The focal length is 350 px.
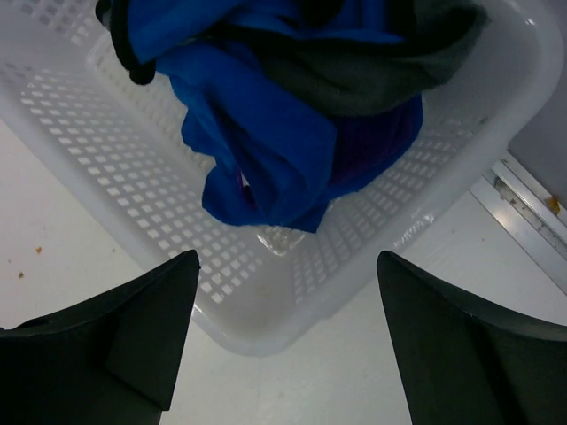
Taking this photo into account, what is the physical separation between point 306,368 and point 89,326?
0.938 feet

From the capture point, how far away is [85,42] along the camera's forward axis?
1.006ft

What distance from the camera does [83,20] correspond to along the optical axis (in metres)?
0.30

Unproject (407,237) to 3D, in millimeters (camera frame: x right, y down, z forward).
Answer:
(70, 12, 207)

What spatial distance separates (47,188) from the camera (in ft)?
1.18

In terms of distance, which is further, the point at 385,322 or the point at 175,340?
the point at 385,322

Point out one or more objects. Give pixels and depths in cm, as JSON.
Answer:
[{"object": "royal blue towel", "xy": [266, 133], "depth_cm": 20.4}, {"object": "dark grey cloth", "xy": [372, 62], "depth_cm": 17.7}]

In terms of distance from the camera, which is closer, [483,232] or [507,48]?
[507,48]

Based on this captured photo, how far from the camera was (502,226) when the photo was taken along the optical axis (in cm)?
29.0

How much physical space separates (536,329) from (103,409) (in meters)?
0.10

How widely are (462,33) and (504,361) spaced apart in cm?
15.9

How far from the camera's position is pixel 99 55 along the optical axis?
1.030 ft

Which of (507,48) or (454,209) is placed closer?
(507,48)

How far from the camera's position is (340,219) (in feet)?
0.90

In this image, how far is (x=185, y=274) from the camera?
0.13 meters

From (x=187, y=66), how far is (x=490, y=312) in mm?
205

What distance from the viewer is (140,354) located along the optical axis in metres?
0.09

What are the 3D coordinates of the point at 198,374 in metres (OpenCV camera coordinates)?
(-0.092, 0.155, 0.343)
